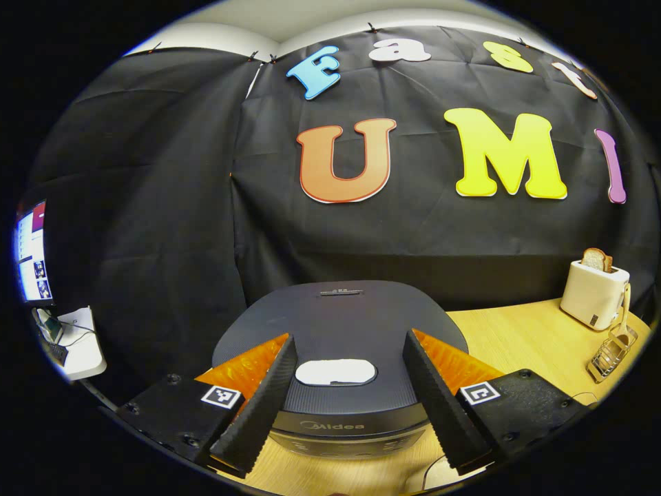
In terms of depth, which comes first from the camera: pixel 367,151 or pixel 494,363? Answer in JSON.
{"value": "pixel 494,363"}
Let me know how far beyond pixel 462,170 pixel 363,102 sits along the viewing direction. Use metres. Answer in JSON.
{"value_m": 0.10}
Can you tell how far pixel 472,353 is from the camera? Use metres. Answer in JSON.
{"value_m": 0.30}
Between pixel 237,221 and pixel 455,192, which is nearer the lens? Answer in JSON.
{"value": "pixel 455,192"}
